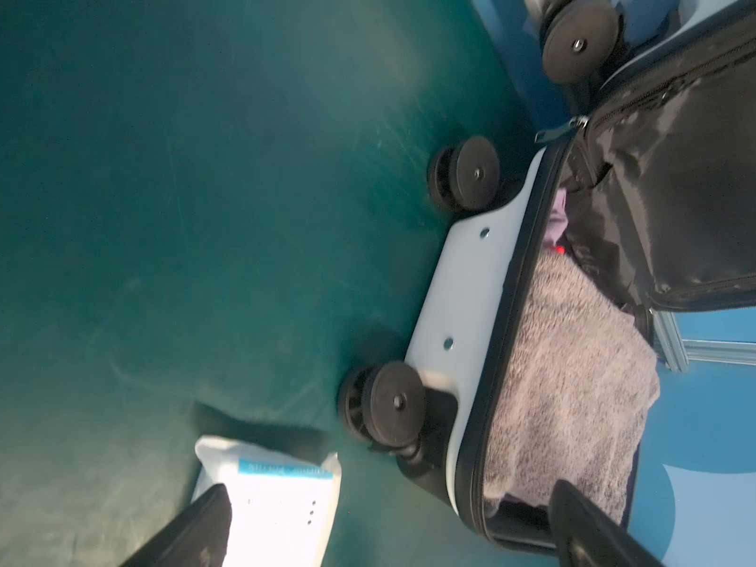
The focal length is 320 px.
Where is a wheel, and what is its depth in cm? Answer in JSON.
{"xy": [583, 32], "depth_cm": 26.3}
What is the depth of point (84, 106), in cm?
15.3
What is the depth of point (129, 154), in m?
0.164
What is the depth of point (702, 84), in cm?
24.8
